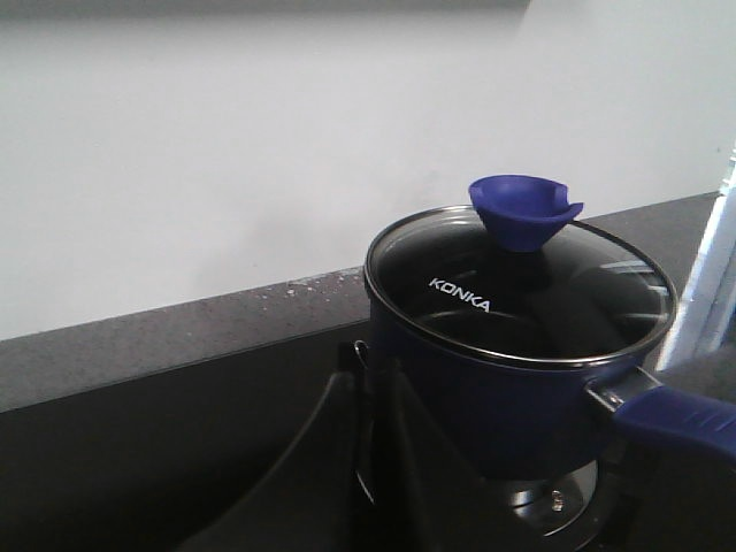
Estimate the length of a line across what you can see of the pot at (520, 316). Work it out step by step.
Real size: about 15.8 cm
Edges: (372, 340), (674, 313)
Size in the image = sqrt((674 - 372)^2 + (340 - 313)^2) = 303 px
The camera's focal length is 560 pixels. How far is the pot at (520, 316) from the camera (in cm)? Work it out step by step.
Distance = focal length * real size / size in the image = 560 * 15.8 / 303 = 29.2 cm
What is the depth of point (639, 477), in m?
0.371
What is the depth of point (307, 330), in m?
0.515
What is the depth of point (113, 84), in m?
0.439
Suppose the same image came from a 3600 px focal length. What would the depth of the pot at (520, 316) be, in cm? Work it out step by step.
Distance = focal length * real size / size in the image = 3600 * 15.8 / 303 = 187.7 cm
